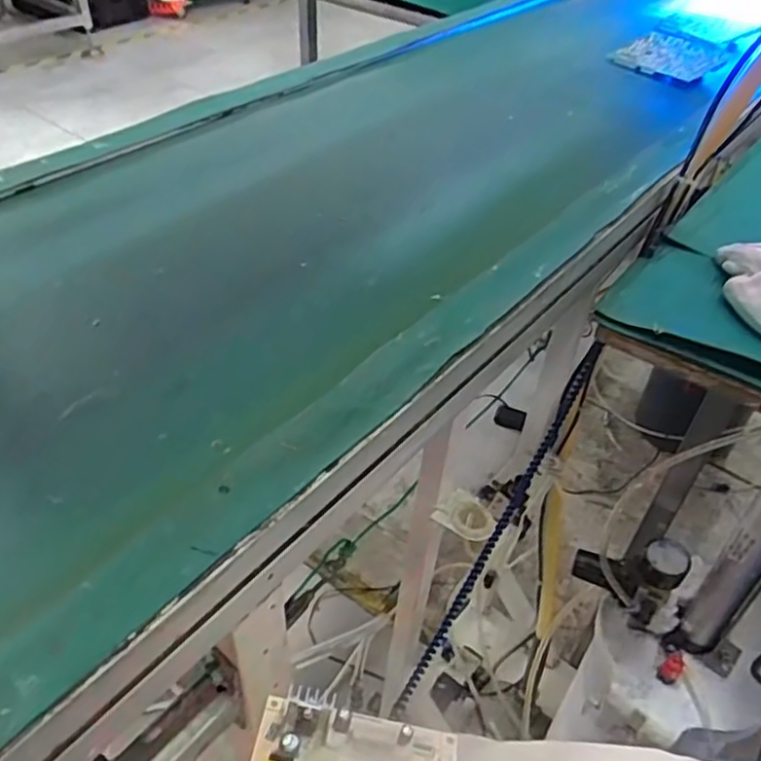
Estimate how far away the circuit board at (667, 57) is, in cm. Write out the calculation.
Edge pixels: (608, 58), (727, 54)
True size ≈ 17.7 cm
Size in the image = √((727 - 608)² + (58 - 54)²) = 119 px
Focal length ≈ 690 px
Distance = focal length · true size / size in the image = 690 · 17.7 / 119 = 102.6 cm
